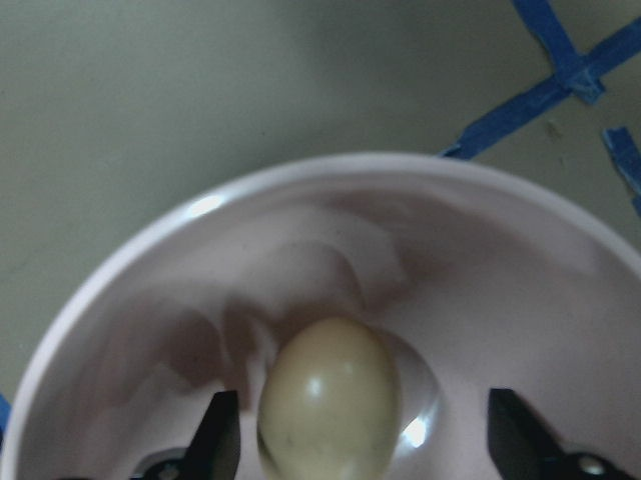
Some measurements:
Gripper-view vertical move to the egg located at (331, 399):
Up
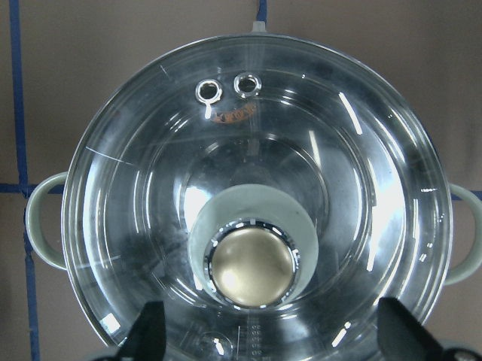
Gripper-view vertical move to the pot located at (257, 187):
Up
